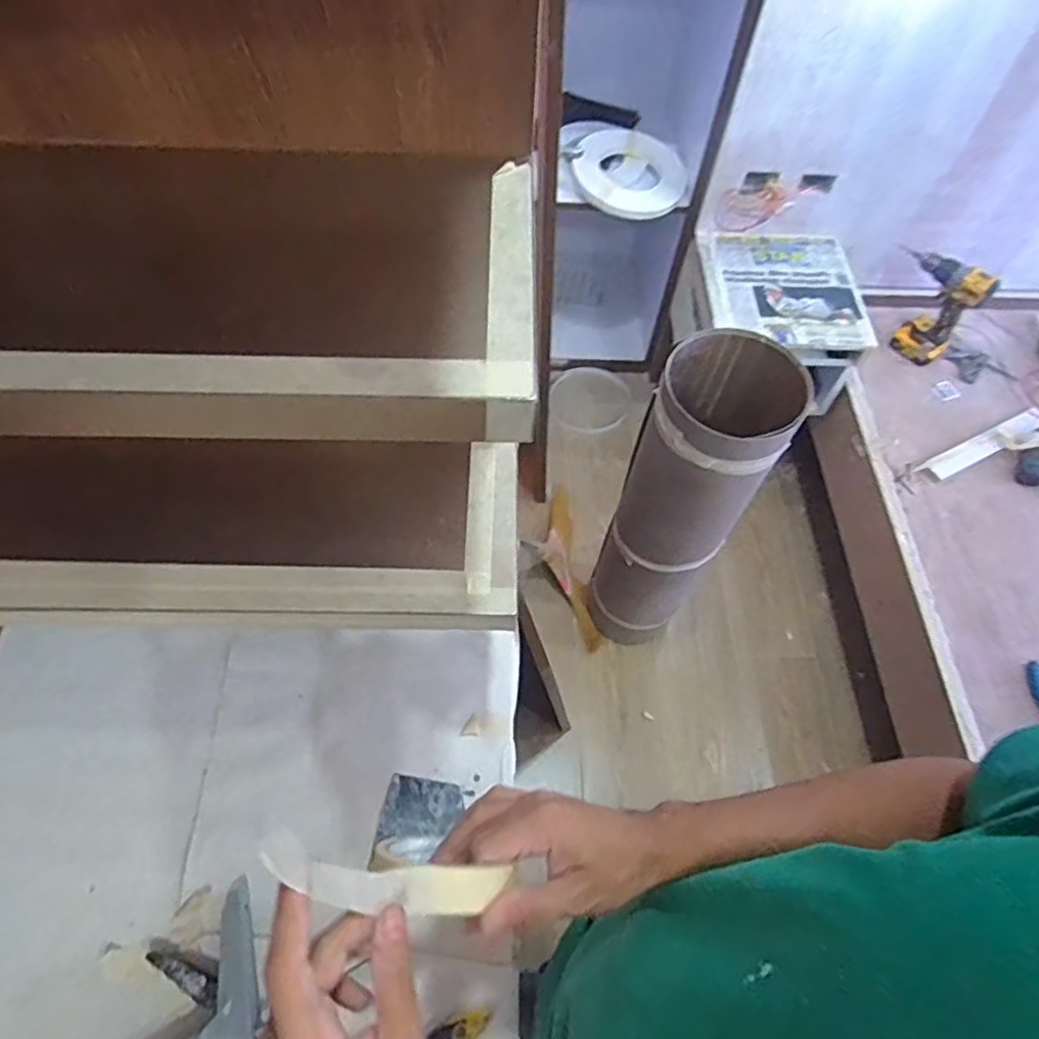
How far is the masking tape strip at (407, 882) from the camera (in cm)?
37.8
